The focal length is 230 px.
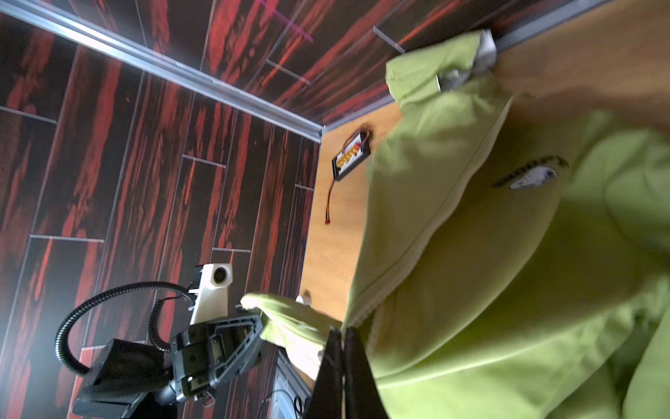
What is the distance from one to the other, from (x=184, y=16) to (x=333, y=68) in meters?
0.29

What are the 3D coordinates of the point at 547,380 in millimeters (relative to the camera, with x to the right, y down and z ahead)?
(174, 138, 198)

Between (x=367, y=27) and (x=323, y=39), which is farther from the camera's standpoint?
(x=323, y=39)

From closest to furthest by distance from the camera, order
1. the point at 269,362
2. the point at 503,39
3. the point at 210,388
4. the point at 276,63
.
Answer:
the point at 210,388 < the point at 503,39 < the point at 276,63 < the point at 269,362

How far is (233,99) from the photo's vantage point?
0.69 m

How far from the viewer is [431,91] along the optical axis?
15.07 inches

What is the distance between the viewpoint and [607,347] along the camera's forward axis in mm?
185

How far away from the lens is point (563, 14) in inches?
12.51

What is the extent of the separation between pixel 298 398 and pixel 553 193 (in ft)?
2.48

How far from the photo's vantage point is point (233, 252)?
0.71 metres

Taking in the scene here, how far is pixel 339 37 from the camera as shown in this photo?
42.3 cm

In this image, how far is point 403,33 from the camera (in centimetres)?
39.8

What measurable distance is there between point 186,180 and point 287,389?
25.86 inches

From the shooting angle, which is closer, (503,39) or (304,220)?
(503,39)

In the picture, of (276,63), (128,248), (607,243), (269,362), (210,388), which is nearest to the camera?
(607,243)

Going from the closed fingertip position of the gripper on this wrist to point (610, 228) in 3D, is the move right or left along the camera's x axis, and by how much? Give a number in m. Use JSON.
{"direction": "right", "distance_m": 0.259}

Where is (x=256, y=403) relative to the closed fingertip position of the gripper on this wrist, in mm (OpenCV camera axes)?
(-278, 553, 673)

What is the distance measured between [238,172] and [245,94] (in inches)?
8.50

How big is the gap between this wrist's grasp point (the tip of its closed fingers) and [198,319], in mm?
283

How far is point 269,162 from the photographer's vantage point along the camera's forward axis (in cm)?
77.9

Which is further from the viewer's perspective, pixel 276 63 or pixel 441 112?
pixel 276 63

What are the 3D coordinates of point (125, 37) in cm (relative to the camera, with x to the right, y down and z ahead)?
(-48.6, -35.8, 52.6)

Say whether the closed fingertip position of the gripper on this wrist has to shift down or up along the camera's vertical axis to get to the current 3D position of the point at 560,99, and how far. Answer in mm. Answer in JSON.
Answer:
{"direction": "up", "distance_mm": 181}

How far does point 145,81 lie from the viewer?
1.913 feet

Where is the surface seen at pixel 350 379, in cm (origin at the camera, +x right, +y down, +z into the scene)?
(0.3, 4.6, 6.7)

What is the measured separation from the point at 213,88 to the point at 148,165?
0.843 feet

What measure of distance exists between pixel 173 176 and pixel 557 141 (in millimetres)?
779
